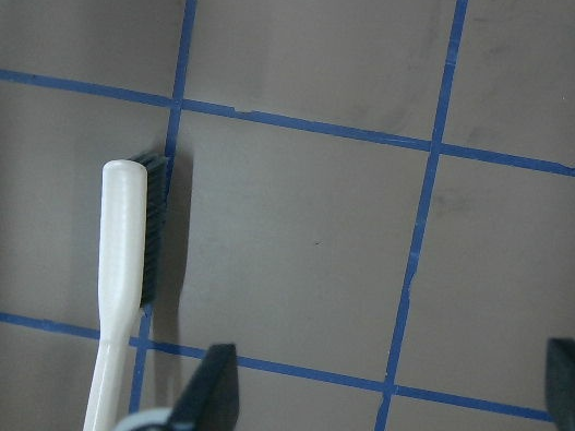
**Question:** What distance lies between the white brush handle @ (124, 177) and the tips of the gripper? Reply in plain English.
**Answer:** Distance from the claw tips to the white brush handle @ (124, 177) is estimated at 13.2 inches.

